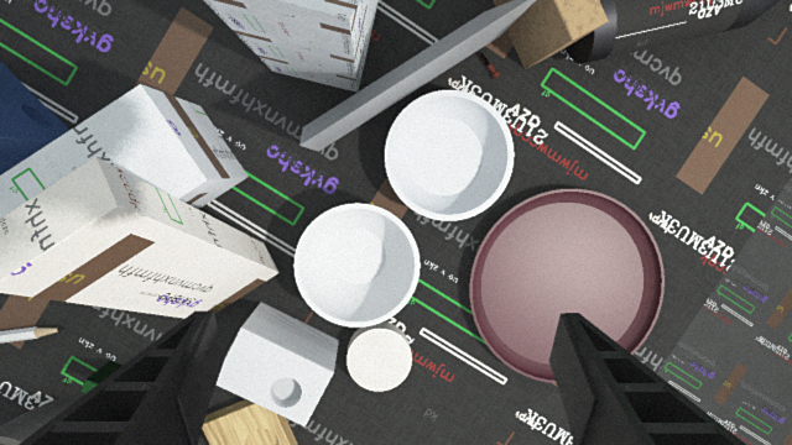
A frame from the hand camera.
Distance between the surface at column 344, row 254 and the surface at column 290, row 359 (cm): 9 cm
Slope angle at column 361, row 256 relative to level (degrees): 0 degrees
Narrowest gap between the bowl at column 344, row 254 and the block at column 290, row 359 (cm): 2 cm
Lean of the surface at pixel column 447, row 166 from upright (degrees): 90 degrees
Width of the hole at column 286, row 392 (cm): 2 cm
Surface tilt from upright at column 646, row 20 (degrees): 63 degrees
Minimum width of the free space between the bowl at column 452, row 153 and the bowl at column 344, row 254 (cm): 1 cm
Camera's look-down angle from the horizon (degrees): 83 degrees
